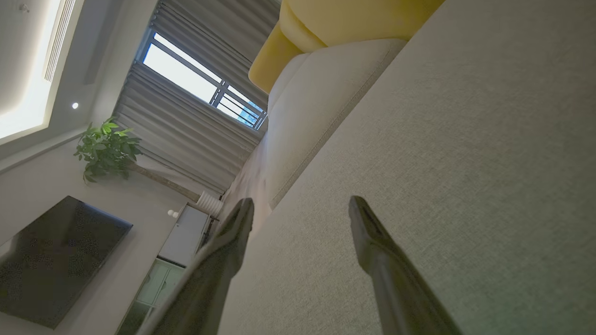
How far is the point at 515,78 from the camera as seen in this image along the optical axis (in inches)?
6.95

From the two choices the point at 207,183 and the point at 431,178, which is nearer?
the point at 431,178

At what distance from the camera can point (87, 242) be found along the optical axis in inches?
85.39

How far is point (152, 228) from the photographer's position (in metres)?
2.855

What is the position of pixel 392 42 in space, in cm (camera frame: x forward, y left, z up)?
(57.0, -22.2, 29.5)

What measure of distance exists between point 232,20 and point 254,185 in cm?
231.4

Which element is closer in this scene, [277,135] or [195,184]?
[277,135]

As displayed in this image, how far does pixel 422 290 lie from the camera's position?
0.206ft

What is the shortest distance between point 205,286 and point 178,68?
418.6cm

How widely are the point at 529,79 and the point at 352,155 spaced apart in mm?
179

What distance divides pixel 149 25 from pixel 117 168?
6.430ft

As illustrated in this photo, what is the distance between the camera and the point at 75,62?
8.949ft

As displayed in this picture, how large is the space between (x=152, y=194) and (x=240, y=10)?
277.9 centimetres

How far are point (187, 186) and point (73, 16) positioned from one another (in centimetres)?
235.4

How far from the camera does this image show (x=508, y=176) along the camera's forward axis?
144 millimetres

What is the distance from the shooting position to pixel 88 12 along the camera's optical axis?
2.532 m

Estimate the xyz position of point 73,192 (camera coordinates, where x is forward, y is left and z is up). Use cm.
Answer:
(256.3, 254.1, -27.9)

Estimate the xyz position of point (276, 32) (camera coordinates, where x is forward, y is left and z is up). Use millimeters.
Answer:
(2546, 222, 1406)

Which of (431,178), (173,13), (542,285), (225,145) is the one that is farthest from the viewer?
(225,145)

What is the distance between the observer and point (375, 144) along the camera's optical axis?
11.02 inches

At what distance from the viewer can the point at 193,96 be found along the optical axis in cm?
361.7

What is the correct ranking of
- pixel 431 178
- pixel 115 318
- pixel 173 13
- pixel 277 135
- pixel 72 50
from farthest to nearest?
1. pixel 173 13
2. pixel 72 50
3. pixel 115 318
4. pixel 277 135
5. pixel 431 178

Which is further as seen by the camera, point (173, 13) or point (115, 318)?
point (173, 13)
